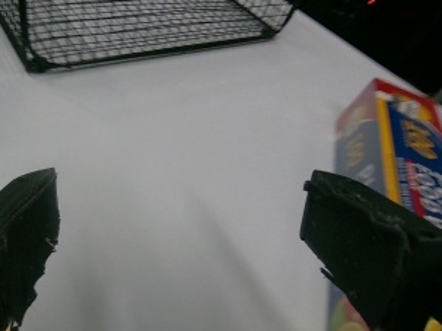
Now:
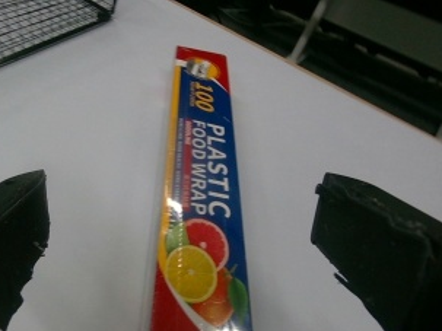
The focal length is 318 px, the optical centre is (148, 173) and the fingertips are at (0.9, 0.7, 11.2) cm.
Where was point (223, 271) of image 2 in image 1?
out of view
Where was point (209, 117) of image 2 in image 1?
[433, 164]
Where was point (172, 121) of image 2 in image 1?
[388, 158]
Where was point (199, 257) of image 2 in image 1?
out of view
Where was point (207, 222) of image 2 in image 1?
out of view
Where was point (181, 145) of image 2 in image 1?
[406, 188]
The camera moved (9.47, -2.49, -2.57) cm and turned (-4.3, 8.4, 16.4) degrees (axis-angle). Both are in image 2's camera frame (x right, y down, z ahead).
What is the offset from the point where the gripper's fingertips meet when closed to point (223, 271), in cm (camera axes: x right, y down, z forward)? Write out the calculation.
In image 1: out of view, so can't triangulate
Depth ≈ 17.7 cm
Right of the camera = (x − centre x) × depth ÷ focal length = (223 − 148) × 17.7 ÷ 318 = 4.2 cm
Down from the camera = (y − centre y) × depth ÷ focal length = (271 − 173) × 17.7 ÷ 318 = 5.5 cm
Offset = (right, down, depth) − fingertips = (4.2, 5.5, 17.7) − (0.9, 0.7, 11.2) = (3.3, 4.8, 6.5) cm
Between the fingers? no
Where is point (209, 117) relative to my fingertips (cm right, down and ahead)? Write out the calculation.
In image 1: (433, 164)
Lens distortion: small
Without the rotation = (433, 164) rotated by (4.3, -8.4, -16.4) degrees = (346, 76)
Shift in x = 346 − 209 = 137 px
Pixels from centre = 346 − 148 = 198 px
Depth = (focal length × move right − pixels from centre × move ahead) ÷ shift = (318 × 9.47 − 198 × (-2.57)) ÷ 137 = (3011.46 − (-508.86)) ÷ 137 = 3520.32 ÷ 137 = 25.7 cm
Right of the camera = (x − centre x) × depth ÷ focal length = (209 − 148) × 25.7 ÷ 318 = 4.9 cm
Down from the camera = (y − centre y) × depth ÷ focal length = (117 − 173) × 25.7 ÷ 318 = -4.5 cm
Offset = (right, down, depth) − fingertips = (4.9, -4.5, 25.7) − (0.9, 0.7, 11.2) = (4.0, -5.2, 14.5) cm
Between the fingers? no
